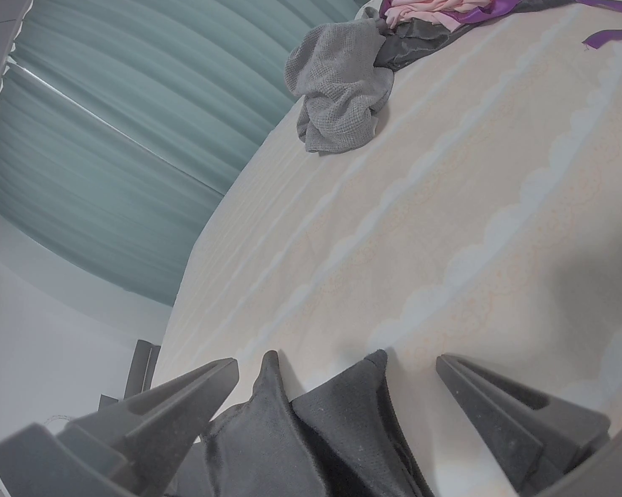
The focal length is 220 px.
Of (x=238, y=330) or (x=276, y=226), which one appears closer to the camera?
(x=238, y=330)

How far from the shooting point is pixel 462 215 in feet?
0.34

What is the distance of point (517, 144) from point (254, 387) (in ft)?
0.82

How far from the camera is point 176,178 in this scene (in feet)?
4.66

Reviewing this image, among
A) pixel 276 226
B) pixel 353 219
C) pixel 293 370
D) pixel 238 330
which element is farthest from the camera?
pixel 276 226

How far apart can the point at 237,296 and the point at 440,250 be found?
0.893 feet

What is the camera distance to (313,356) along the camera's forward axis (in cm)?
14.0

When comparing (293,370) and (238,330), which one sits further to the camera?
(238,330)

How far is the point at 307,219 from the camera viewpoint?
0.24 metres

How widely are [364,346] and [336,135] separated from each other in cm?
20.4

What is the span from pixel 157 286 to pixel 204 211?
118.7 cm

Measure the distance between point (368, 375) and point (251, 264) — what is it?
251 mm

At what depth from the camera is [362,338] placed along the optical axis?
0.388ft

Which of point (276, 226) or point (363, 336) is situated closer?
point (363, 336)

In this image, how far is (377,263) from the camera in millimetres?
135

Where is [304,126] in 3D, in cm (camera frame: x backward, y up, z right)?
(-37.0, 22.2, -1.6)

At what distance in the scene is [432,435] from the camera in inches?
2.61

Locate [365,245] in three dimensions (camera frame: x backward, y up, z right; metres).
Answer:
(-0.151, 0.002, 0.038)

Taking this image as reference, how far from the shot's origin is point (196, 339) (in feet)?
1.30

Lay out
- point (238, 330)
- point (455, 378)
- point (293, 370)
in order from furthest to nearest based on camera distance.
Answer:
point (238, 330) > point (293, 370) > point (455, 378)

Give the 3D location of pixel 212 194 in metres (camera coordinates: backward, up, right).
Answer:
(-1.539, 0.401, -0.733)

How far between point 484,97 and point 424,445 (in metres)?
0.23

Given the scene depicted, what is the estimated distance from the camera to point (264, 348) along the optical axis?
0.19 meters
